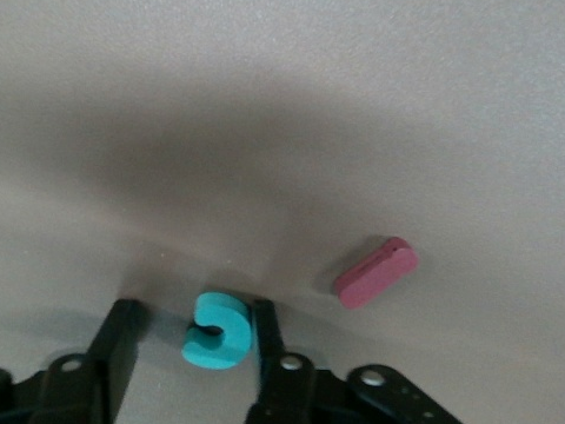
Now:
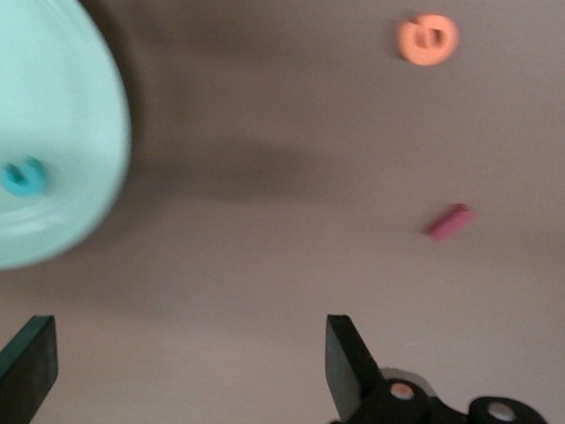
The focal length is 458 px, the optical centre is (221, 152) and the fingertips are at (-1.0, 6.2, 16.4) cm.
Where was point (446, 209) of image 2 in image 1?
[367, 247]
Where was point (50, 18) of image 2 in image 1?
out of view
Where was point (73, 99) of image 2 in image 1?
out of view
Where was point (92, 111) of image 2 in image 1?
out of view
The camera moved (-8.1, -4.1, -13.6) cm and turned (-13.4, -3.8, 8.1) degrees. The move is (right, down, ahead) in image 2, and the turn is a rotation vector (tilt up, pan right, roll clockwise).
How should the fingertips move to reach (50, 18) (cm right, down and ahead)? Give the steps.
Same point in image 1: out of view, so can't triangulate
Depth by eye ≈ 21.9 cm
Right of the camera ≈ -8.3 cm
Down from the camera ≈ -6.5 cm
From the fingertips = (right, down, depth) - fingertips = (-8.3, -6.5, 21.9) - (-1.0, 6.2, 16.4) = (-7.3, -12.7, 5.5) cm
Between the fingers? no
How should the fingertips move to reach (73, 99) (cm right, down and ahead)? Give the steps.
Same point in image 1: out of view, so can't triangulate
Depth by eye ≈ 24.2 cm
Right of the camera = (x - centre x) * depth / focal length = (73 - 221) * 24.2 / 458 = -7.8 cm
Down from the camera = (y - centre y) * depth / focal length = (99 - 152) * 24.2 / 458 = -2.8 cm
From the fingertips = (right, down, depth) - fingertips = (-7.8, -2.8, 24.2) - (-1.0, 6.2, 16.4) = (-6.8, -9.0, 7.8) cm
Between the fingers? no
